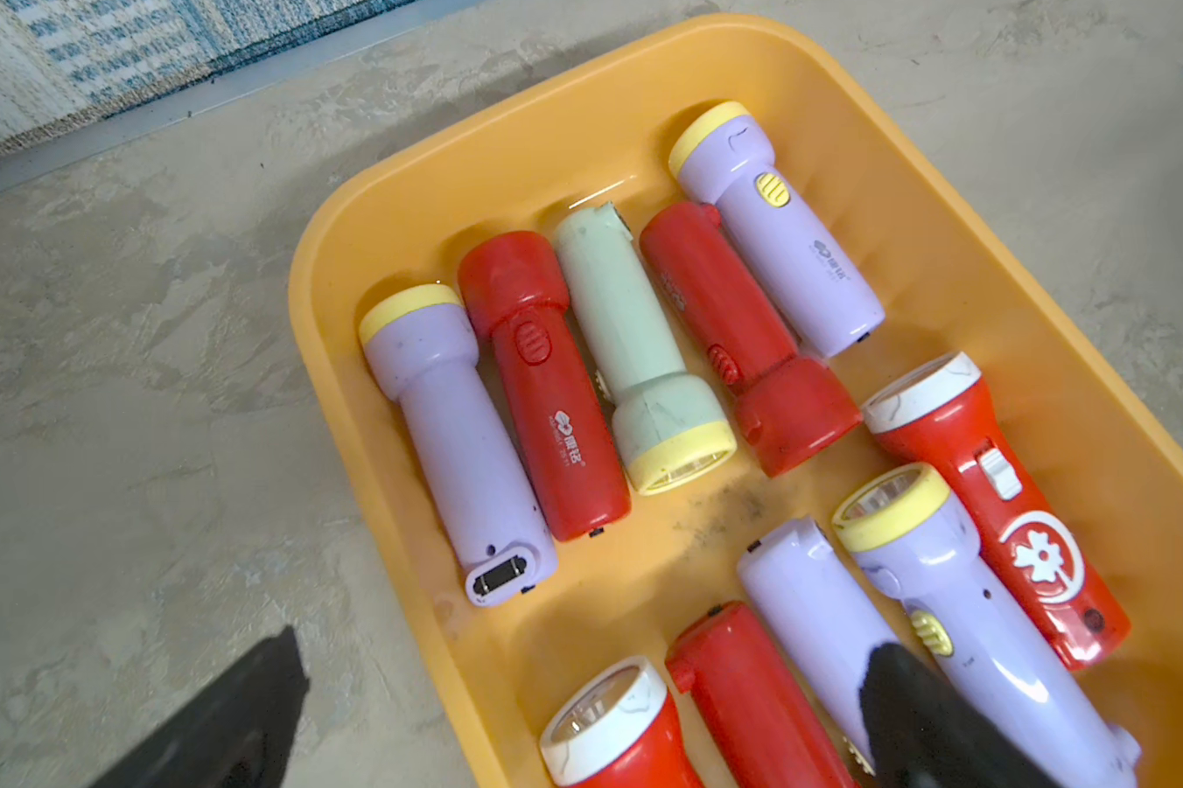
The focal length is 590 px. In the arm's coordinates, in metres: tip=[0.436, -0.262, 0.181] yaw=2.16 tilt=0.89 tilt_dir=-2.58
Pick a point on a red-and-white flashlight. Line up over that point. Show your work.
Red-and-white flashlight: pixel (612, 745)
Where the gripper would land: (580, 643)
Gap right in the picture ≈ 0.010 m
Gap up in the picture ≈ -0.027 m
Picture right, in the arm's axes = (cos(yaw), sin(yaw)) = (cos(2.16), sin(2.16)) = (-0.556, 0.831)
Picture up, in the arm's axes = (-sin(yaw), cos(yaw)) = (-0.831, -0.556)
Move = gap right · picture right + gap up · picture up = 0.010 · (-0.556, 0.831) + (-0.027) · (-0.831, -0.556) = (0.017, 0.023) m
Goal = tip + move = (0.436, -0.262) + (0.017, 0.023) = (0.453, -0.239) m
Length of the move = √(0.017² + 0.023²) = 0.029 m
Already lined up (within 0.02 m)? 0.029 ≥ 0.02, so no
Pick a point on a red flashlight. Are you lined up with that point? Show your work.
Red flashlight: pixel (793, 410)
Where the gripper would land: (580, 643)
Gap right in the picture ≈ 0.084 m
Gap up in the picture ≈ 0.079 m
Picture right, in the arm's axes = (cos(yaw), sin(yaw)) = (cos(2.16), sin(2.16)) = (-0.556, 0.831)
Picture up, in the arm's axes = (-sin(yaw), cos(yaw)) = (-0.831, -0.556)
Move = gap right · picture right + gap up · picture up = 0.084 · (-0.556, 0.831) + 0.079 · (-0.831, -0.556) = (-0.112, 0.026) m
Goal = tip + move = (0.436, -0.262) + (-0.112, 0.026) = (0.324, -0.236) m
Length of the move = √((-0.112)² + 0.026²) = 0.115 m
Lined up (within 0.02 m)? 0.115 ≥ 0.02, so no
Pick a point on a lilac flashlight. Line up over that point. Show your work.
Lilac flashlight: pixel (414, 330)
Where the gripper would land: (580, 643)
Gap right in the picture ≈ -0.068 m
Gap up in the picture ≈ 0.108 m
Picture right, in the arm's axes = (cos(yaw), sin(yaw)) = (cos(2.16), sin(2.16)) = (-0.556, 0.831)
Picture up, in the arm's axes = (-sin(yaw), cos(yaw)) = (-0.831, -0.556)
Move = gap right · picture right + gap up · picture up = -0.068 · (-0.556, 0.831) + 0.108 · (-0.831, -0.556) = (-0.052, -0.117) m
Goal = tip + move = (0.436, -0.262) + (-0.052, -0.117) = (0.384, -0.379) m
Length of the move = √((-0.052)² + (-0.117)²) = 0.128 m
Already lined up (within 0.02 m)? 0.128 ≥ 0.02, so no
